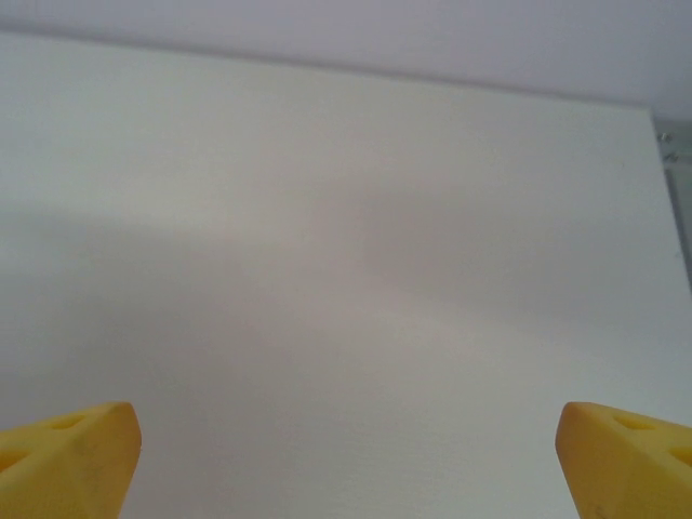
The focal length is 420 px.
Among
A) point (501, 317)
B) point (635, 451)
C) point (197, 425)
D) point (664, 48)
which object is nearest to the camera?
point (635, 451)

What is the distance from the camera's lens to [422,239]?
1.325 feet

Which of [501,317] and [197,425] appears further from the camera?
[501,317]

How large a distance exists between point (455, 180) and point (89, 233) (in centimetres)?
36.7

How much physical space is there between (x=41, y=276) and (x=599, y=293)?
508mm

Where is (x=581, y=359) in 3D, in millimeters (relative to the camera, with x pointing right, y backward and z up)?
(196, -351, -84)

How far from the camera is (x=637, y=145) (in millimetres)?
463

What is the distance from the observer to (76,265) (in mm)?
388

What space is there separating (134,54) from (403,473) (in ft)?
1.834

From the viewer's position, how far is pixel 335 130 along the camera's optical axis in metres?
0.468

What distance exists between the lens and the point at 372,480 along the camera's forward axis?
30.7 cm

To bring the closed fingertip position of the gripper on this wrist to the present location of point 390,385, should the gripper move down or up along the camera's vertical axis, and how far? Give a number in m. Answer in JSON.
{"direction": "down", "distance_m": 0.066}

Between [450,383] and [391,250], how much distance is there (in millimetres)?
130

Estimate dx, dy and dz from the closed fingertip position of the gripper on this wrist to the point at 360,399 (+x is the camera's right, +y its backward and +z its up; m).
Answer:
(0.009, -0.241, -0.076)

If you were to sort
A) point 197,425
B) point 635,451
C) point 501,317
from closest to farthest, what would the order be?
point 635,451 → point 197,425 → point 501,317

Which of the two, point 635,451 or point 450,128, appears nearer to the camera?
point 635,451

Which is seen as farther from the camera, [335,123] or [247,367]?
[335,123]

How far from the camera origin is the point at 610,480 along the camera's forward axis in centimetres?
7.7

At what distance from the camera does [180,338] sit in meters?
0.356

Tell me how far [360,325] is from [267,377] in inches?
3.46

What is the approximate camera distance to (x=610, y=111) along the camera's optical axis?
1.595ft

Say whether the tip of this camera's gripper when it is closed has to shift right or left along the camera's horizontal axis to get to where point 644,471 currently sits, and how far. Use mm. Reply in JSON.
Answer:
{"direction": "right", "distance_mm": 48}

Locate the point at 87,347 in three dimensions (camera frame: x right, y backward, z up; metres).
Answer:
(-0.219, -0.351, -0.074)

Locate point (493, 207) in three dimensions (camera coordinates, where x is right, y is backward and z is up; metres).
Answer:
(0.146, -0.422, 0.052)

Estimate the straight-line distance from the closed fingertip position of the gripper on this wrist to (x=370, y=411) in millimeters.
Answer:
252

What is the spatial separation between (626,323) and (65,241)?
520 mm

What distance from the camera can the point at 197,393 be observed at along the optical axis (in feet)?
1.100
